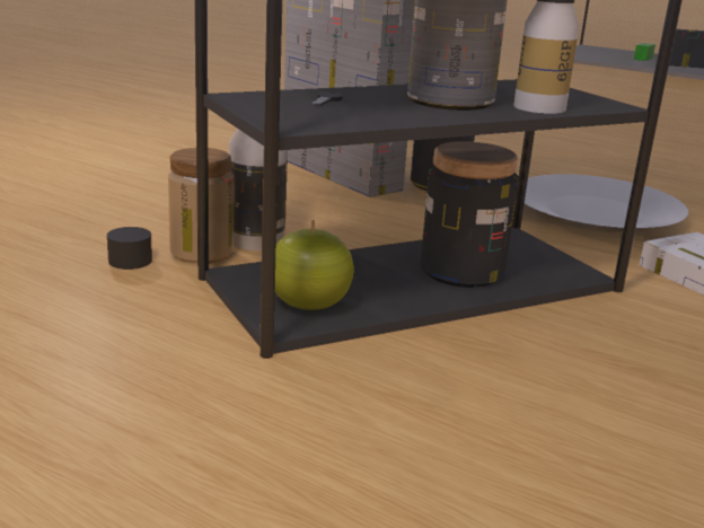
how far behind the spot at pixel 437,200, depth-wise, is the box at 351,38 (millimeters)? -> 243 millimeters.
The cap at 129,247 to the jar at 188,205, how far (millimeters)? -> 67 millimeters.
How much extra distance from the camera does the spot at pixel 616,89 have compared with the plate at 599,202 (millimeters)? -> 758 millimeters.
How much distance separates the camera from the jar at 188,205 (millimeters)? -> 763 millimeters.
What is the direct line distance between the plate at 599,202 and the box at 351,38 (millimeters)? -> 361 millimeters.
